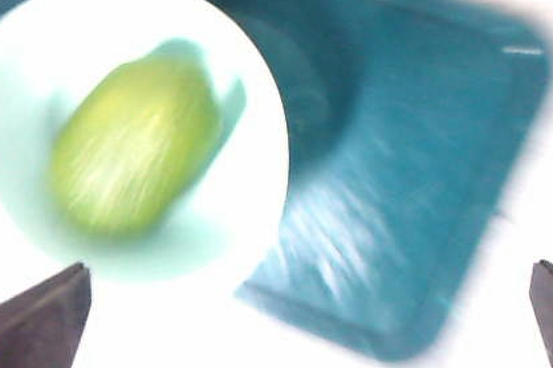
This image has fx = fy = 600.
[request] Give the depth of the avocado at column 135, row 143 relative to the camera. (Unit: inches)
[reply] 8.4 inches, roughly.
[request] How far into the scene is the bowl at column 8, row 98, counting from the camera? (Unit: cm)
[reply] The depth is 22.5 centimetres.
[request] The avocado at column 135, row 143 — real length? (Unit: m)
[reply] Around 0.079 metres, longest side.
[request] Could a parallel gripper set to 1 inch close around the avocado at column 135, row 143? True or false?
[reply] False
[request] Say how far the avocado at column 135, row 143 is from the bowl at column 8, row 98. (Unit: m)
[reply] Somewhere around 0.055 metres.
